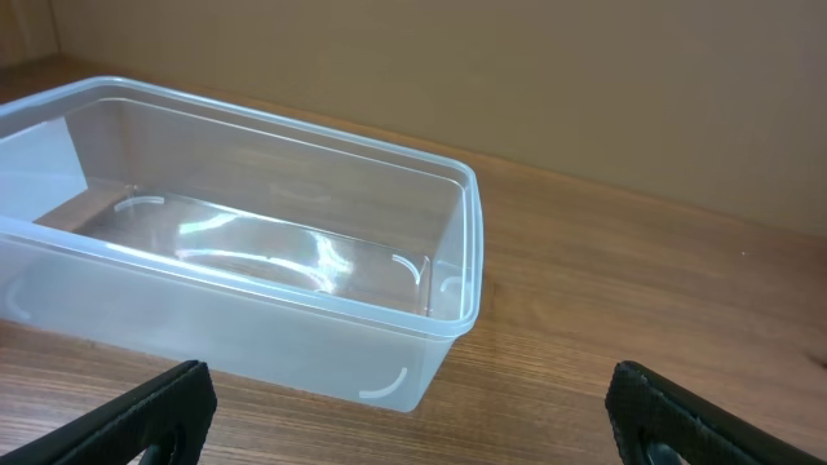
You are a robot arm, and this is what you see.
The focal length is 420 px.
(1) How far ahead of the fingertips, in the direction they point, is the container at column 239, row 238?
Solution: Around 10.0 inches.
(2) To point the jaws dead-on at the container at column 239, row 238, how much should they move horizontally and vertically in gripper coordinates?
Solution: 6.0 inches to the left, then 3.6 inches down.
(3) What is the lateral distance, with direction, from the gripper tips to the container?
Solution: 6.0 inches to the left.
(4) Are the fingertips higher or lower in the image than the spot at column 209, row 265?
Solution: Lower.
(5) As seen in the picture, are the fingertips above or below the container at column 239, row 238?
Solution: Below.
